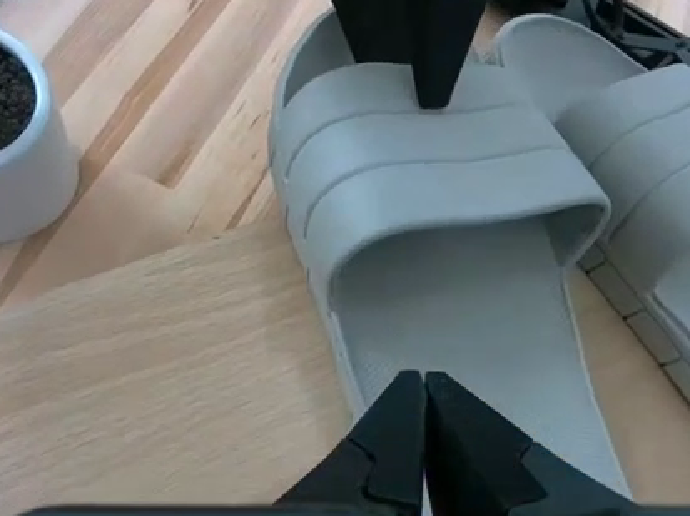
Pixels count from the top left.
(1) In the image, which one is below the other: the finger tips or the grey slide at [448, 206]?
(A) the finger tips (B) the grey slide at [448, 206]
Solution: (A) the finger tips
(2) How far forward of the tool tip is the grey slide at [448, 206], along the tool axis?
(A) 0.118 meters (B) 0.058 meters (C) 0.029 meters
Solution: (B) 0.058 meters
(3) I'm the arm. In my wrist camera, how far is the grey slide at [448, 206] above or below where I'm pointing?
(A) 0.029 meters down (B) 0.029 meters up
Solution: (B) 0.029 meters up
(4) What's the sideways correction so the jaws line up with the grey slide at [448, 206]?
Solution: 0.008 meters right
